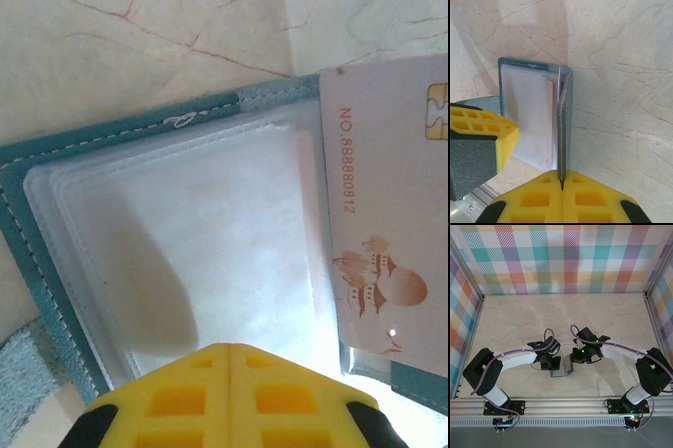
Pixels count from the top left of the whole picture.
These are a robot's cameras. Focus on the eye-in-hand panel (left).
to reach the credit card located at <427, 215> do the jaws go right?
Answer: Yes
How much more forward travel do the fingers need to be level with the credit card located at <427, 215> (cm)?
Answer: 0.8 centimeters
